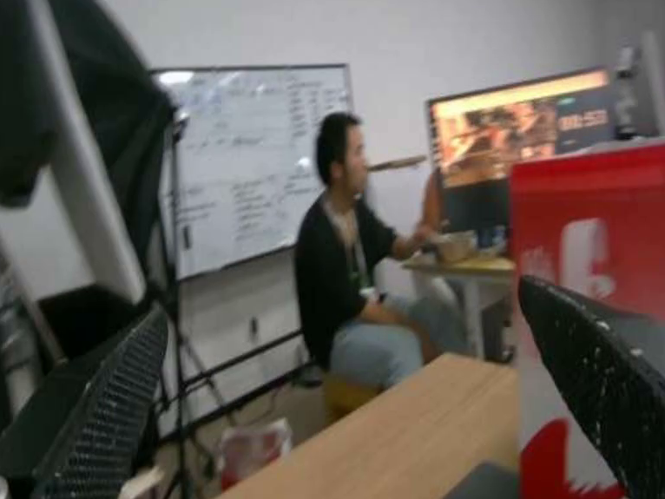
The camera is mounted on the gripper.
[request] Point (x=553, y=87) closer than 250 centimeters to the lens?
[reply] Yes.
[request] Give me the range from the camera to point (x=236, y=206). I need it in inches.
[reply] Approximately 100.2 inches.
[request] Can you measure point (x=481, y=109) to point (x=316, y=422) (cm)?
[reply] Approximately 157.3 centimeters.
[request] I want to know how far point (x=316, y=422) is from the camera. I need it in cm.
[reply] Approximately 243.9 centimeters.
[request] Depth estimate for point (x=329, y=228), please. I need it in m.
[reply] Approximately 1.849 meters.
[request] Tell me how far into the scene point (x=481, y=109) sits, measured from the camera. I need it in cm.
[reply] Approximately 151.9 centimeters.
